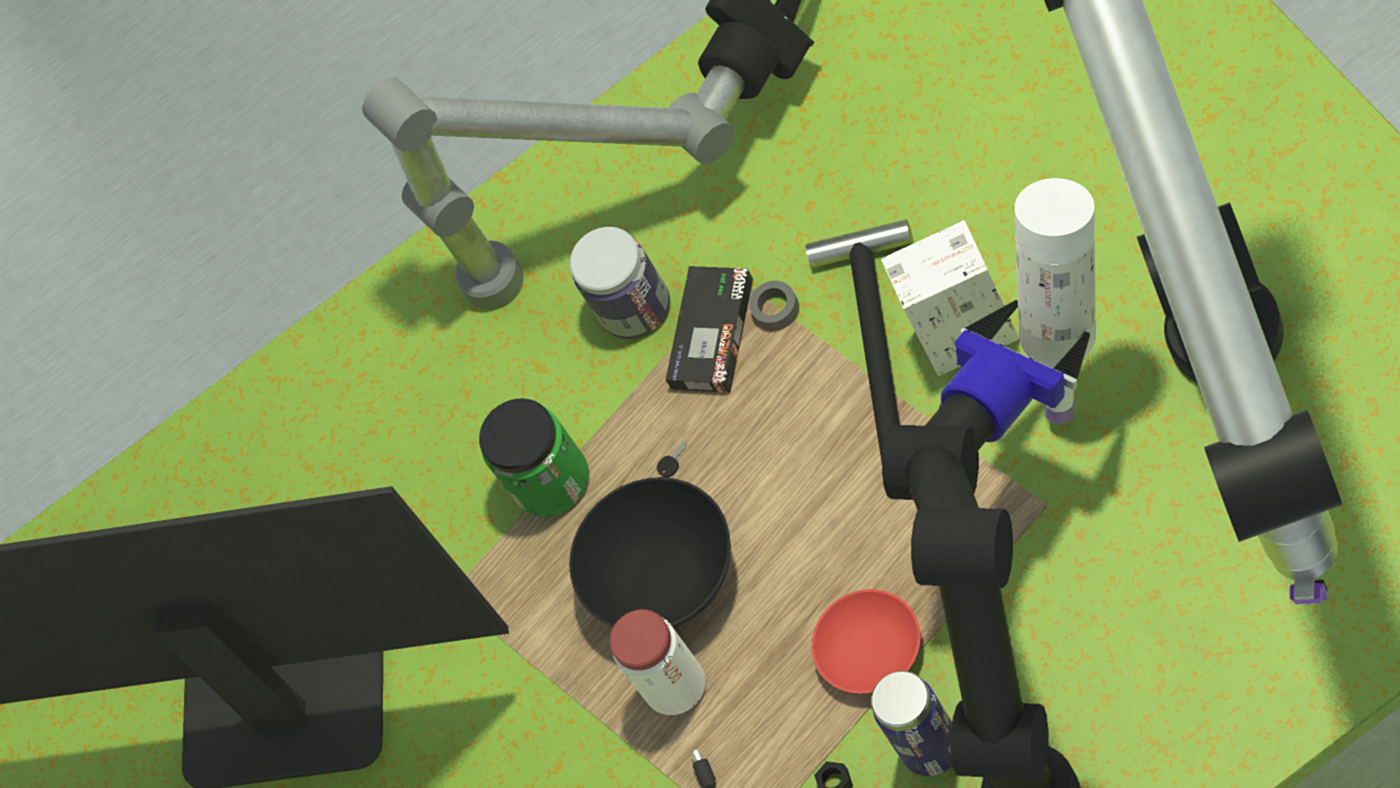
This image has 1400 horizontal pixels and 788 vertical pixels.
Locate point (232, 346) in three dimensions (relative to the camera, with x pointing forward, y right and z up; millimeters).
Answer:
(5596, -639, 65)

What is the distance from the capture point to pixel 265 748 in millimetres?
4249

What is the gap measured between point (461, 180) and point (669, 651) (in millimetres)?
1684

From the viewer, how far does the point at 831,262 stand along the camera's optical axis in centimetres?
431.0

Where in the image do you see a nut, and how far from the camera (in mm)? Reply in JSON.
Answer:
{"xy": [831, 770], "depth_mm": 4063}

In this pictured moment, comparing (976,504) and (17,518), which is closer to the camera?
(976,504)

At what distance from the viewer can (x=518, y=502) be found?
426.8 centimetres

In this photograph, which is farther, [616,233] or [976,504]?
[616,233]

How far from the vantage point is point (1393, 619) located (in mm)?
3978

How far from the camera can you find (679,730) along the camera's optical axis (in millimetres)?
4137

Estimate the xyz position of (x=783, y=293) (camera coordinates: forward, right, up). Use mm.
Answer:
(4311, 88, 106)

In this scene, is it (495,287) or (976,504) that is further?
(495,287)

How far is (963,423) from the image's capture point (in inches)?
154.43

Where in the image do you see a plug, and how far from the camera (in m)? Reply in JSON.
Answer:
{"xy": [703, 770], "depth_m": 4.092}

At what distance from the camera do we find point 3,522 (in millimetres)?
5576

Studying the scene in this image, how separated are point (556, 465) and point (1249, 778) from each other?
784 millimetres

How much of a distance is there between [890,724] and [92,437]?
6.462 ft

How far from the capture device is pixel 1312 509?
3600 mm

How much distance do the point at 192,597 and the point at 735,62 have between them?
2.668 feet
